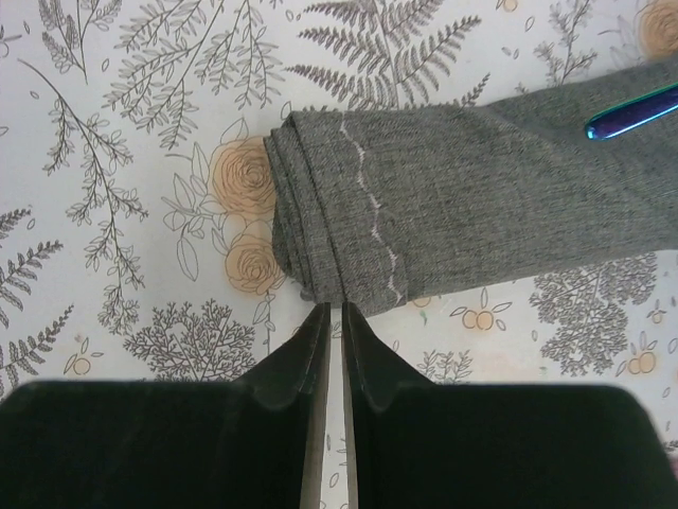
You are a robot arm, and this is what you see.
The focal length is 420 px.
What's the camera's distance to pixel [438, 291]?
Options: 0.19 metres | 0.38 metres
0.19 metres
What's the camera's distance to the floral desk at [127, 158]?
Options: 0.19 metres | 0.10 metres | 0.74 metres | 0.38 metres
0.19 metres
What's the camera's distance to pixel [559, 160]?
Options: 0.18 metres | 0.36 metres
0.18 metres
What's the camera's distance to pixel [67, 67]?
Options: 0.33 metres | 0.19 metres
0.19 metres
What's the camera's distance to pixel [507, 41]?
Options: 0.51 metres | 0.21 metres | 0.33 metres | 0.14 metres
0.21 metres
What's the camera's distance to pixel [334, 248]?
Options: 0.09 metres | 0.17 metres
0.17 metres
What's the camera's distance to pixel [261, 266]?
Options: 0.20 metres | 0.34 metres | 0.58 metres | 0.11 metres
0.20 metres
